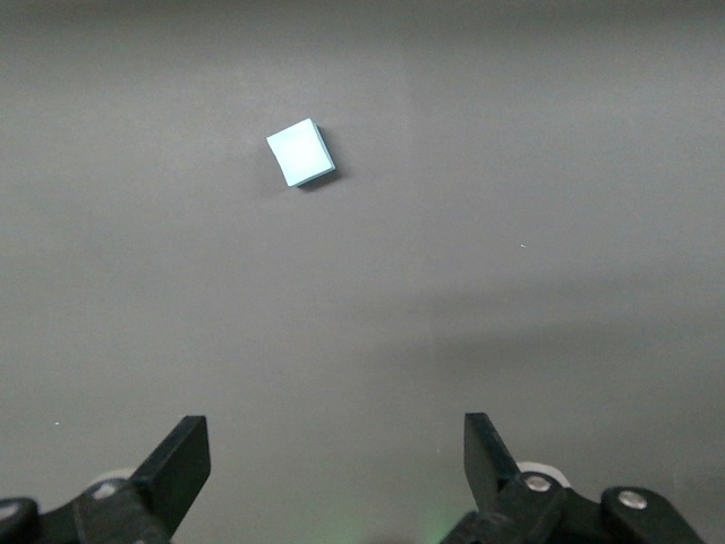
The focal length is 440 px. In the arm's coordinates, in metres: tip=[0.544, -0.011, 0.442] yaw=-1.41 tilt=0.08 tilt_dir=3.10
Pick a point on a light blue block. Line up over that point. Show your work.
Light blue block: pixel (298, 146)
Where the gripper would land: (363, 269)
Offset right in the image ≈ -0.074 m
Offset up in the image ≈ 0.157 m
Image right, in the arm's axes = (cos(yaw), sin(yaw)) = (cos(-1.41), sin(-1.41)) = (0.160, -0.987)
Image up, in the arm's axes = (-sin(yaw), cos(yaw)) = (0.987, 0.160)
Move = offset right × image right + offset up × image up = -0.074 × (0.160, -0.987) + 0.157 × (0.987, 0.160) = (0.143, 0.098) m
New position = tip + move = (0.544, -0.011) + (0.143, 0.098) = (0.687, 0.087) m
Length of the move = √(0.143² + 0.098²) = 0.173 m
Lined up before moving (within 0.02 m)? 0.173 ≥ 0.02, so no
